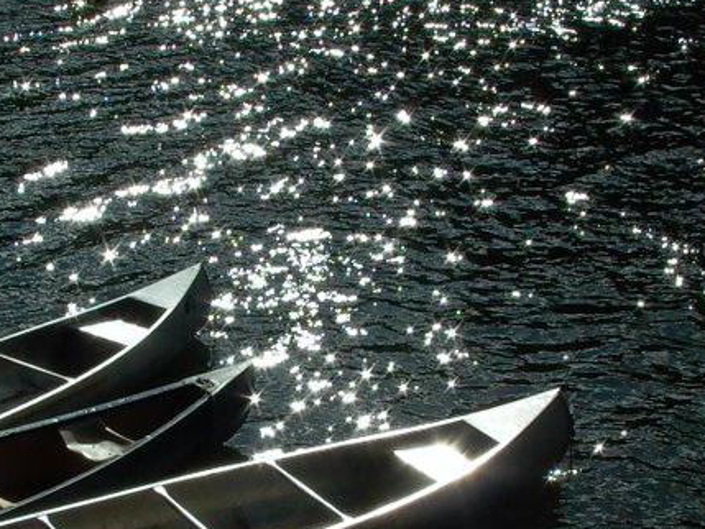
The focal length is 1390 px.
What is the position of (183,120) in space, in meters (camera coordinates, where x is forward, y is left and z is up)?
(28.88, 3.54, 3.00)

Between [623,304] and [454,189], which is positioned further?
[454,189]

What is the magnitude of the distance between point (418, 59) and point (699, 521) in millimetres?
18506

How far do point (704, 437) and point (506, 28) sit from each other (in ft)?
61.4

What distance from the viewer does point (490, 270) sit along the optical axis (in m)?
22.1

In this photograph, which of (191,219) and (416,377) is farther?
(191,219)

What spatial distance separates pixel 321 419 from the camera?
18073 millimetres

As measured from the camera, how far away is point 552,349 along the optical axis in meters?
19.6

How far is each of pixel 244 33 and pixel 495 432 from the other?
67.9ft

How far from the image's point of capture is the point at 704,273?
2167 centimetres

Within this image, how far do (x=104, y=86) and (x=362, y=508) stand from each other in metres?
17.9

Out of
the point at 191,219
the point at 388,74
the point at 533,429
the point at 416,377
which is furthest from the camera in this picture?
the point at 388,74

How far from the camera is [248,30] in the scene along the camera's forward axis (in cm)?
3496

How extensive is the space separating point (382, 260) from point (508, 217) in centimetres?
264

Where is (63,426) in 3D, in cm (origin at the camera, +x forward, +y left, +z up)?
(1594, 337, -189)

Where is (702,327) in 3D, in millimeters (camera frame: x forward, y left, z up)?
(20073, -4904, -898)

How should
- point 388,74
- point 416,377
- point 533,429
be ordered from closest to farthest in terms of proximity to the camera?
point 533,429 → point 416,377 → point 388,74

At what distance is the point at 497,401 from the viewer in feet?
58.4

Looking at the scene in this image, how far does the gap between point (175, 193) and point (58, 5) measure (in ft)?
45.0

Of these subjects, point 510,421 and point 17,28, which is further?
point 17,28

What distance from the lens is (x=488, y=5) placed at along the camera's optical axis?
36191mm

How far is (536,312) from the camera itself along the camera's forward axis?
67.8 ft

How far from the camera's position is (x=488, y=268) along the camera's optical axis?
22.1 m
